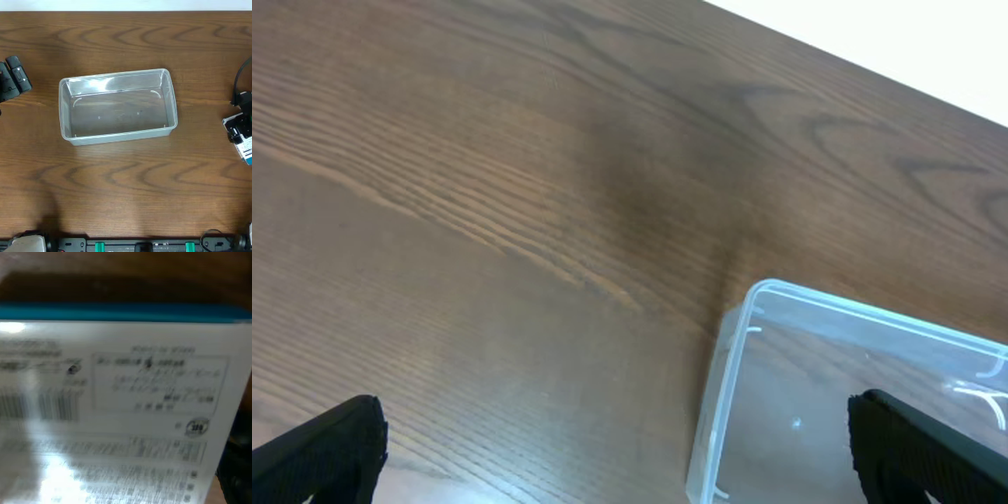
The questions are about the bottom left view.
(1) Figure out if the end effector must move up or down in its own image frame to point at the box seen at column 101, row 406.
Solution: up
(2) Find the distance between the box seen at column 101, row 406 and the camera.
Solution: 65 millimetres
